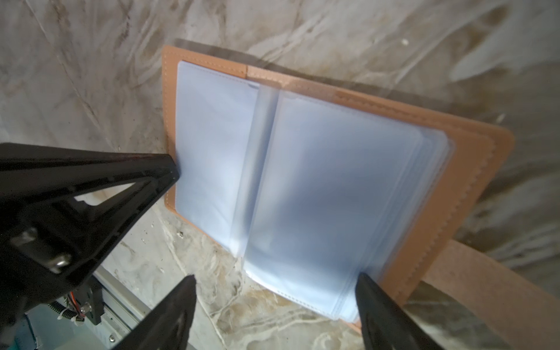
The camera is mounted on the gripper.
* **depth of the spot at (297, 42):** 8.8 centimetres
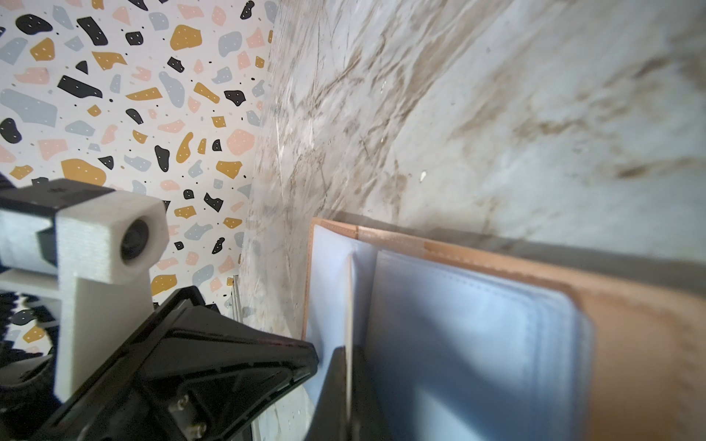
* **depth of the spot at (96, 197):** 10.4 centimetres
